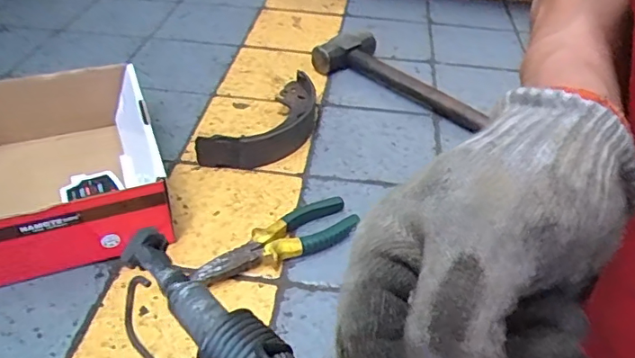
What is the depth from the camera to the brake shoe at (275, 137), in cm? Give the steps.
Edge pixels: (198, 164), (315, 88)
Actual size across the view: about 16.4 cm
Size in the image = sqrt((315 - 198)^2 + (164 - 88)^2) = 140 px
Focal length: about 530 px
Distance from the camera = focal length * actual size / size in the image = 530 * 16.4 / 140 = 62.1 cm
